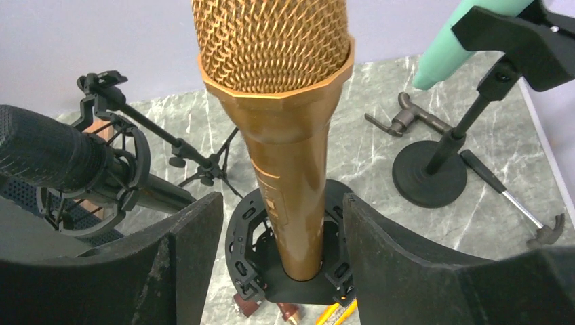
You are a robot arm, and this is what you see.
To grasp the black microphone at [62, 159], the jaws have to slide left.
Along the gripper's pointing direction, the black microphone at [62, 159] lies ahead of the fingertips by four centimetres.
